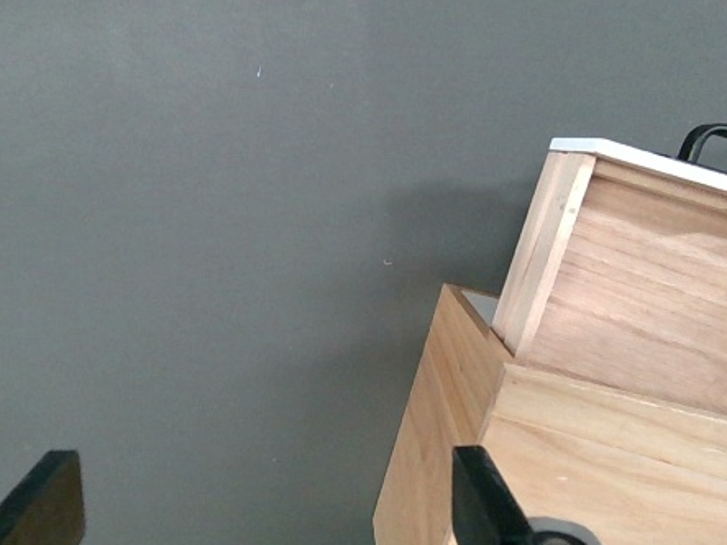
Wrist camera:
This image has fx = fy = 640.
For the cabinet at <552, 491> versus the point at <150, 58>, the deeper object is the point at <150, 58>.
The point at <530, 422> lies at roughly 40.5 cm from the camera.
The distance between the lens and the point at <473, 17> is 54.7 cm.
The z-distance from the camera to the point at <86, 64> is 53.5 cm.
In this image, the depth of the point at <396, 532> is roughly 55.4 cm.
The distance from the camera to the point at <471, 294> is 58.3 cm.
